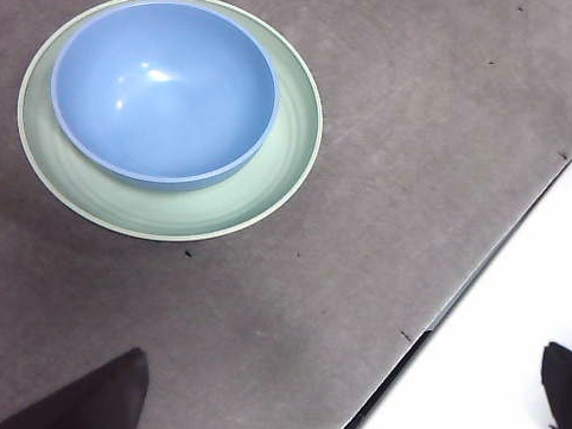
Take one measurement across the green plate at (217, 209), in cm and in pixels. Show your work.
Real span ≈ 19.8 cm
Edge pixels: (18, 117), (321, 117)
Apparent span = 321 - 18 = 303 px
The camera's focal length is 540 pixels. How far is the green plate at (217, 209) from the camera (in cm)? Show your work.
Distance from the camera = focal length × real span / apparent span = 540 × 19.8 / 303 = 35.3 cm
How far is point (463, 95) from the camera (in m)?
0.467
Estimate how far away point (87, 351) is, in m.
0.327
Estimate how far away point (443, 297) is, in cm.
39.1
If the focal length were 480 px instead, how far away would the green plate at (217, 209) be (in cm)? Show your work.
Distance from the camera = focal length × real span / apparent span = 480 × 19.8 / 303 = 31.4 cm
